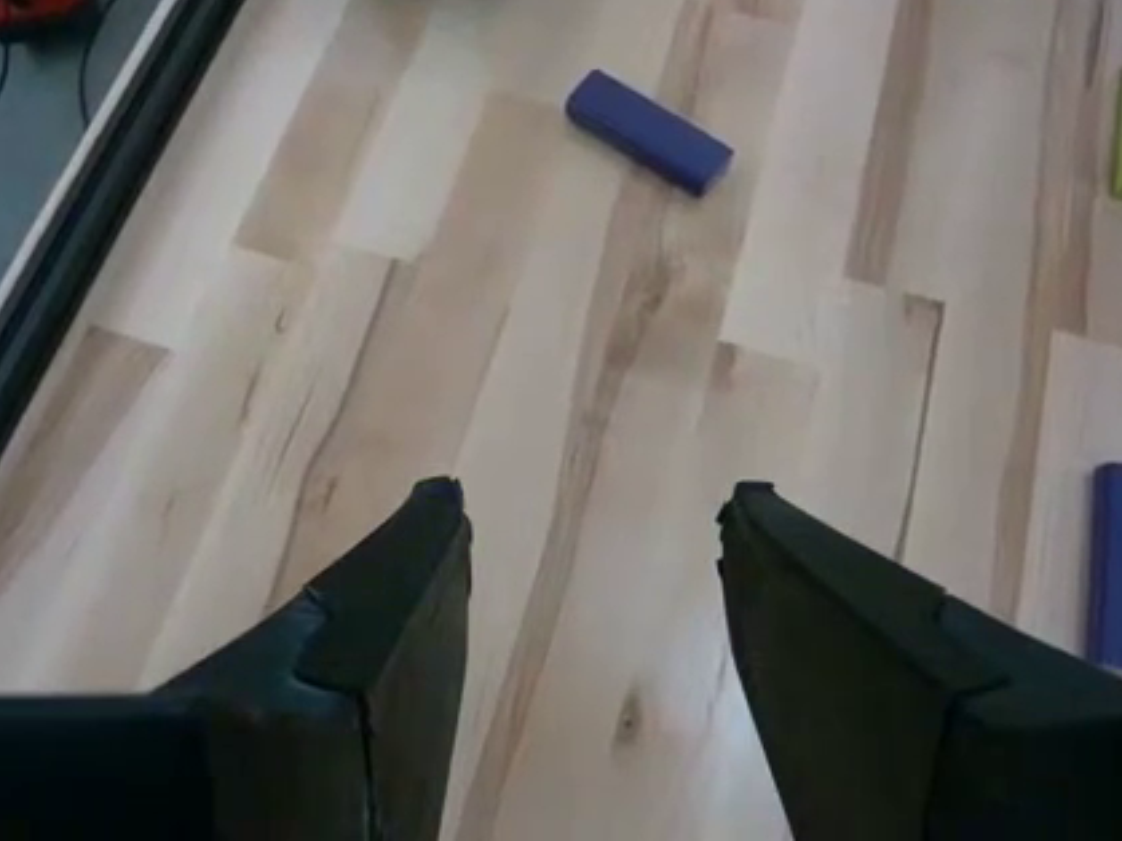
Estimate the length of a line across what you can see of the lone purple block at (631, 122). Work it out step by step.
True size ≈ 7.8 cm
Opposite edges: (576, 88), (721, 179)
Size in the image = √((721 - 576)² + (179 - 88)²) = 171 px
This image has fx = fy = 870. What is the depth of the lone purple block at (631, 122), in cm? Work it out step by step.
Depth = focal length × true size / size in the image = 870 × 7.8 / 171 = 39.7 cm
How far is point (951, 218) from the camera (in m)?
0.38
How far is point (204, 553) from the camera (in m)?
0.34
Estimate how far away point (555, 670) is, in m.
0.32
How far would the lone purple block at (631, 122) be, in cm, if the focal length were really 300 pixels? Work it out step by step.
Depth = focal length × true size / size in the image = 300 × 7.8 / 171 = 13.7 cm
